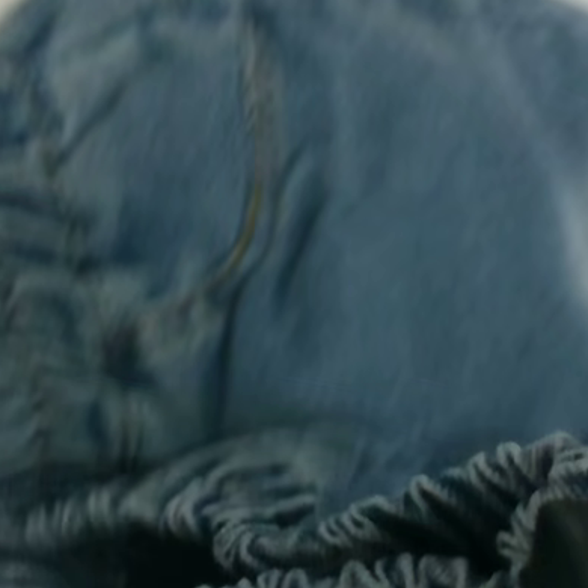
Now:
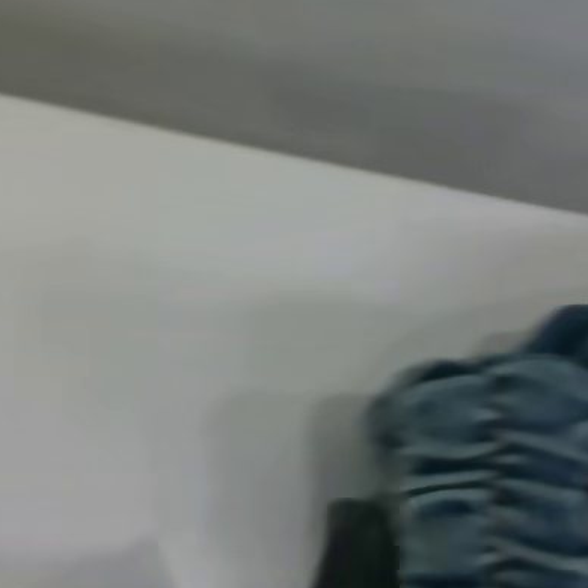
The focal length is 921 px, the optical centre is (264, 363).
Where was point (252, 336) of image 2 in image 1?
out of view
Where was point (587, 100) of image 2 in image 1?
out of view
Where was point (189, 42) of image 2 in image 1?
out of view
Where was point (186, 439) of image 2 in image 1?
out of view
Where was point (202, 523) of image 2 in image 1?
out of view
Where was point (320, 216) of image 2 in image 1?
out of view
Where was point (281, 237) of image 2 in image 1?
out of view
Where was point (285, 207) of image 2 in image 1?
out of view
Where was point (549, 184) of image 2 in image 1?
out of view
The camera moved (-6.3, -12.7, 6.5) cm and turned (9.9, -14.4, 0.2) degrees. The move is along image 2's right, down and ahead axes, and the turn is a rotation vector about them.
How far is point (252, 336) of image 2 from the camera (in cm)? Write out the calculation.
Same point in image 1: out of view, so can't triangulate
Depth ≈ 19.7 cm
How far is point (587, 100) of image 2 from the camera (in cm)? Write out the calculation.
Same point in image 1: out of view, so can't triangulate
Depth ≈ 30.5 cm
